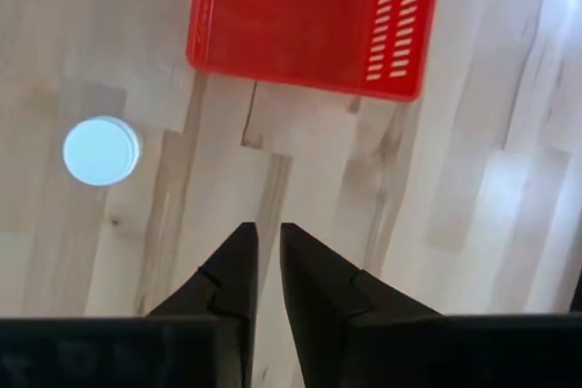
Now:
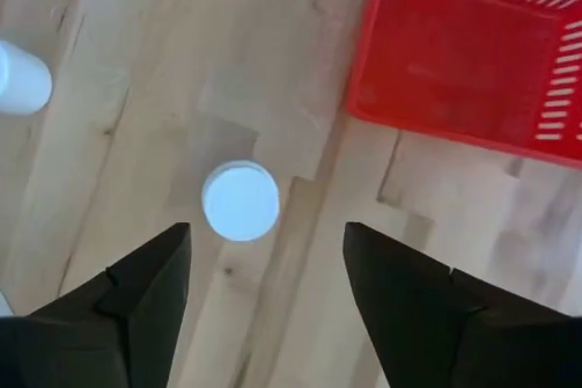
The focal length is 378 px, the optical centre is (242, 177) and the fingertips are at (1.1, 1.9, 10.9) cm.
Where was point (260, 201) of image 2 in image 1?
[113, 150]
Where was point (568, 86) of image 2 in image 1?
[384, 33]
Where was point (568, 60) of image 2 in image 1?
[383, 12]
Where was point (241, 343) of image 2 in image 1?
[135, 286]
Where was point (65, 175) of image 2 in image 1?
out of view
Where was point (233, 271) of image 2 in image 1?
[119, 222]
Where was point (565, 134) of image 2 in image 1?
[383, 74]
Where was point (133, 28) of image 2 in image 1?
out of view
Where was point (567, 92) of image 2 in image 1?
[383, 37]
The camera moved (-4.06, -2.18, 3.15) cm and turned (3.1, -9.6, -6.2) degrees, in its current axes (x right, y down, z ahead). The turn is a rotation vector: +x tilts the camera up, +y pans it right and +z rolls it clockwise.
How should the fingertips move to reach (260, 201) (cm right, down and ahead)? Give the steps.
In image 1: (113, 150)
Lens distortion: small
With the camera's turn undone = (113, 150) rotated by (-3.1, 9.6, 6.2) degrees = (183, 161)
Shift in x = 183 - 260 = -77 px
Pixels from centre = 183 - 242 = -59 px
Depth = (focal length * move right - pixels from centre * move ahead) / shift = (378 * (-4.06) - (-59) * 3.15) / (-77) = (-1534.68 - (-185.85)) / (-77) = -1348.83 / (-77) = 17.5 cm
Right of the camera = (x - centre x) * depth / focal length = (260 - 242) * 17.5 / 378 = 0.8 cm
Down from the camera = (y - centre y) * depth / focal length = (201 - 177) * 17.5 / 378 = 1.1 cm
From the fingertips = (right, down, depth) - fingertips = (0.8, 1.1, 17.5) - (1.1, 1.9, 10.9) = (-0.3, -0.8, 6.6) cm
Would the fingertips close on that exact spot? no
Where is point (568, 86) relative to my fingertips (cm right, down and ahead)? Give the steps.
In image 1: (384, 33)
Lens distortion: small
With the camera's turn undone = (384, 33) rotated by (-3.1, 9.6, 6.2) degrees = (473, 65)
Shift in x = 473 - 568 = -95 px
Pixels from centre = 473 - 242 = 231 px
Depth = (focal length * move right - pixels from centre * move ahead) / shift = (378 * (-4.06) - 231 * 3.15) / (-95) = (-1534.68 - 727.65) / (-95) = -2262.33 / (-95) = 23.8 cm
Right of the camera: about 20.9 cm
Down from the camera: about -5.8 cm
From the fingertips = (right, down, depth) - fingertips = (20.9, -5.8, 23.8) - (1.1, 1.9, 10.9) = (19.8, -7.7, 12.9) cm
Would the fingertips close on that exact spot? no
